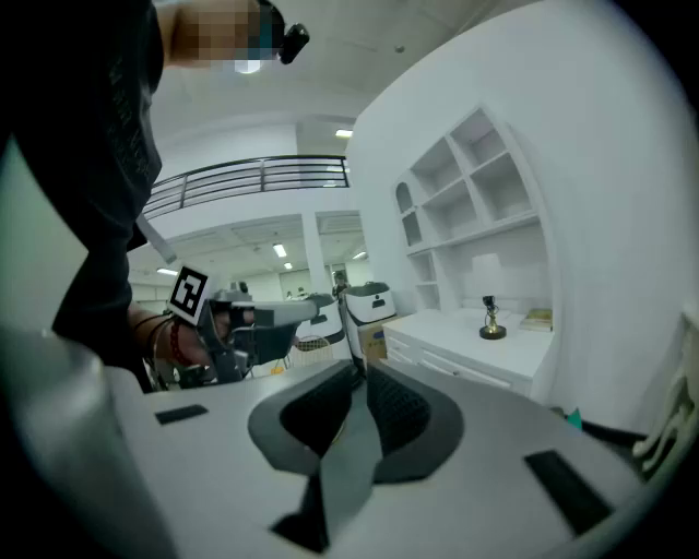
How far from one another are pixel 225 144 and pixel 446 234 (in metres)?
4.46

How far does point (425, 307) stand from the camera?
129.7 cm

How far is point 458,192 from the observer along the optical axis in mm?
884

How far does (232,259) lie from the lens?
12.690 ft

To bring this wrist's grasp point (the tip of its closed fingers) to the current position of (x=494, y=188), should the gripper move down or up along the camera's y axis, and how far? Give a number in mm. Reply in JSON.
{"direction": "up", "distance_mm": 579}

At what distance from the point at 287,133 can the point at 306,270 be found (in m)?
3.59

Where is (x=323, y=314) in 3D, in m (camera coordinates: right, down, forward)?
(-0.265, 0.357, 1.516)

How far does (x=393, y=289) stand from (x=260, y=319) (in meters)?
1.94

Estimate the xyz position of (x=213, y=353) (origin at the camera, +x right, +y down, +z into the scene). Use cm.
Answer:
(-17.9, 9.9, 16.5)

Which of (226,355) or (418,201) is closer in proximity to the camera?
(226,355)

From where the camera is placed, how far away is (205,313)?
0.16 metres

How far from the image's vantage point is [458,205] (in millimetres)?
1009

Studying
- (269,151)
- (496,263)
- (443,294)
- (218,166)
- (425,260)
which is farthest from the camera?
(269,151)

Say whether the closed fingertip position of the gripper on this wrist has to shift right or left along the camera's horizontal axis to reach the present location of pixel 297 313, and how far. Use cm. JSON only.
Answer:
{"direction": "left", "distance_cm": 6.2}

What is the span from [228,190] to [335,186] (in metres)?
1.95

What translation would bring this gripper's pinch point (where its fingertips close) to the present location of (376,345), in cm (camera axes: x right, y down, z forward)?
(23.6, 59.3, 137.1)

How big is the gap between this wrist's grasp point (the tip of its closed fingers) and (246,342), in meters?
0.15

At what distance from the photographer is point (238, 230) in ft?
9.45

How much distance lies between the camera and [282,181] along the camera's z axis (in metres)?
2.55

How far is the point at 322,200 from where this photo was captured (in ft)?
8.43

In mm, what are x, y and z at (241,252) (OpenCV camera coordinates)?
(-2830, -631, 3751)

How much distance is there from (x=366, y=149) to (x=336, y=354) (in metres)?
2.70

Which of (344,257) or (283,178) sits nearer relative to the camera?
(283,178)

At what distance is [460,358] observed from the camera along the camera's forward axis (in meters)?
0.56

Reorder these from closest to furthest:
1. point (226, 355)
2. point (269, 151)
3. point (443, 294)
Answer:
1. point (226, 355)
2. point (443, 294)
3. point (269, 151)

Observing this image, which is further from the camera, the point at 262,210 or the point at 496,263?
the point at 262,210

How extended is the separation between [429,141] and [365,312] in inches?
67.15
